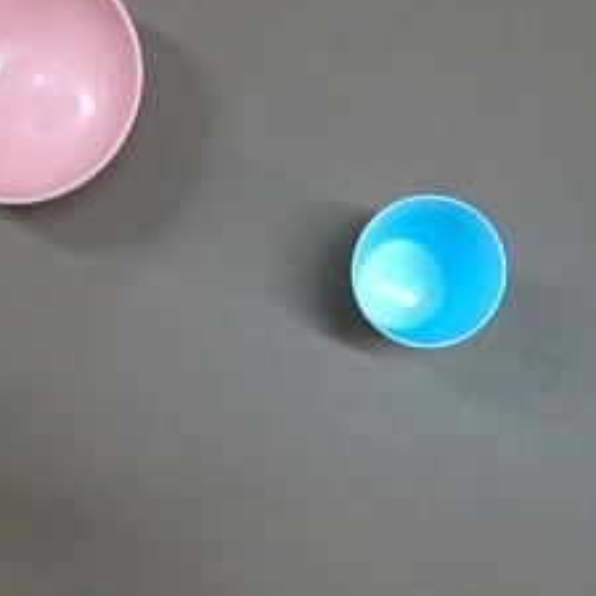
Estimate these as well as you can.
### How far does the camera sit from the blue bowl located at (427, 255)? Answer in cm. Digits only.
58.3

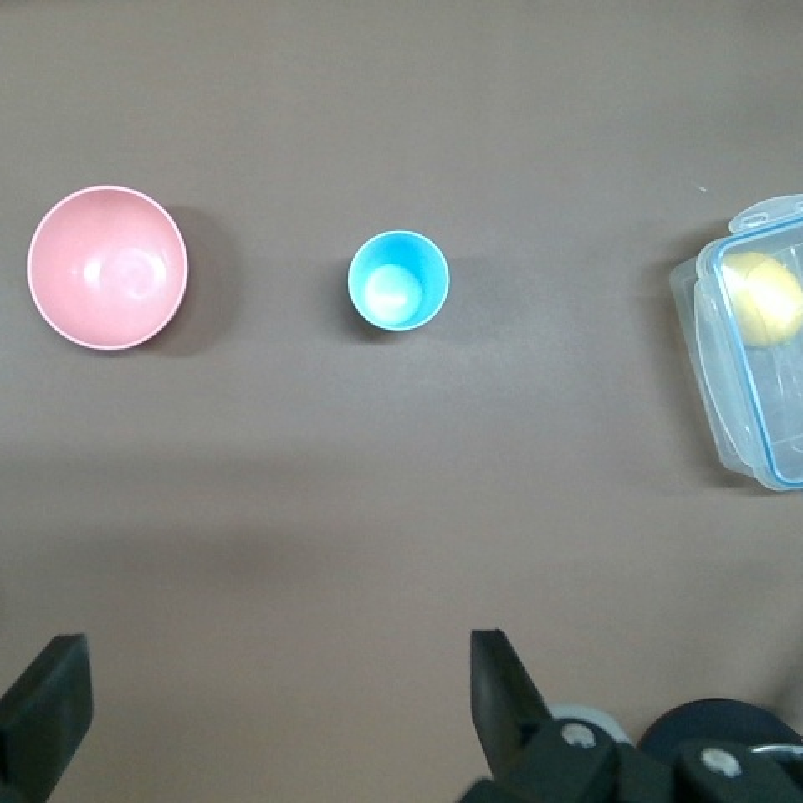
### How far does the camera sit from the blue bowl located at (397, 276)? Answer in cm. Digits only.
56.6

